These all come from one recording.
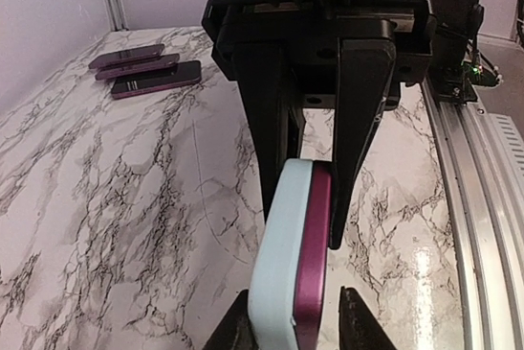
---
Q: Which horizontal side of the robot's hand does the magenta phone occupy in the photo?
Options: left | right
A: left
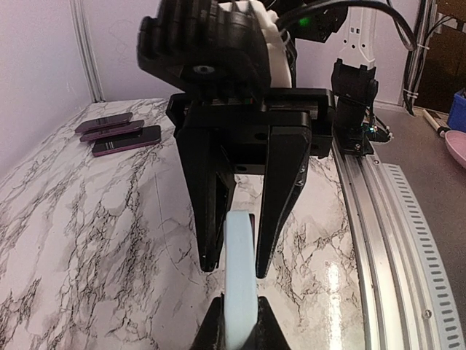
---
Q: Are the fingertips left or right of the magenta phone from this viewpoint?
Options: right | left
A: right
